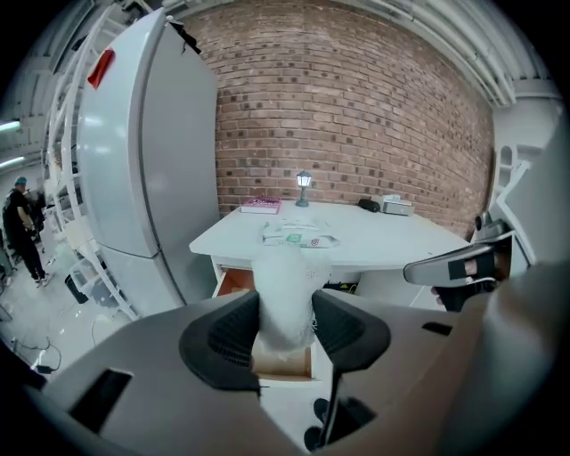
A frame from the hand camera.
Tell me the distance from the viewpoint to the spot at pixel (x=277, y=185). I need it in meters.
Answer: Maybe 0.812 meters.
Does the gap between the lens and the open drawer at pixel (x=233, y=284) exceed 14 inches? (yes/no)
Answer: Yes.
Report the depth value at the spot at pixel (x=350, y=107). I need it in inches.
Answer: It's about 24.1 inches away.
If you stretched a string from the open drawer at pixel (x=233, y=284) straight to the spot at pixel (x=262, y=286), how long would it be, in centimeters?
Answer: roughly 45.1 centimeters
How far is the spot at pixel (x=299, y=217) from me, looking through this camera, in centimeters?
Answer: About 54.3 centimeters from the camera.
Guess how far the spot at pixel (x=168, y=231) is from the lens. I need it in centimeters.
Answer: The spot at pixel (x=168, y=231) sits about 39.6 centimeters away.
